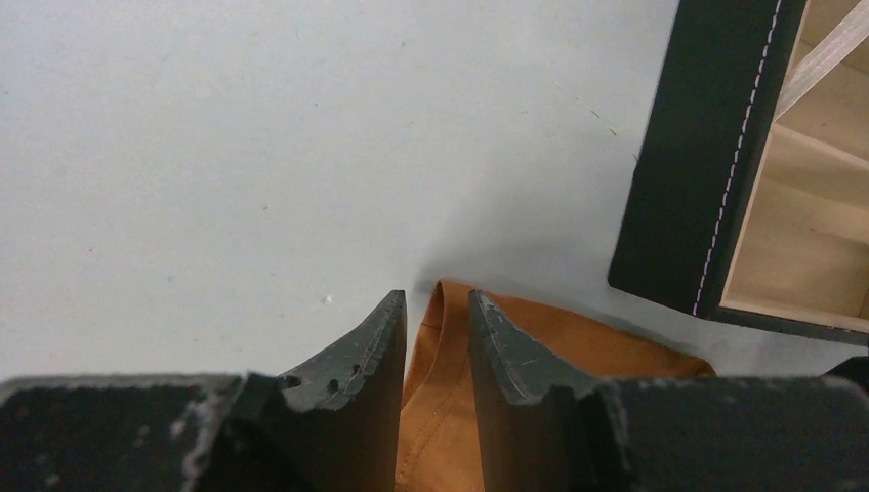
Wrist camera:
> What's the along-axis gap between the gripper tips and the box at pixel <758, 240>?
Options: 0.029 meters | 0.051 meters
0.051 meters
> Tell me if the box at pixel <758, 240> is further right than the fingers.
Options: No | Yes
Yes
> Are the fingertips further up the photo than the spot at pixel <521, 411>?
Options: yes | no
yes
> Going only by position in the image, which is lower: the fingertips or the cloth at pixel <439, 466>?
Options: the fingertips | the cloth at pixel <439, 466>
the cloth at pixel <439, 466>
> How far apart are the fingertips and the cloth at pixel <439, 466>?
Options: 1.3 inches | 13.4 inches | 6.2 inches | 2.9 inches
2.9 inches
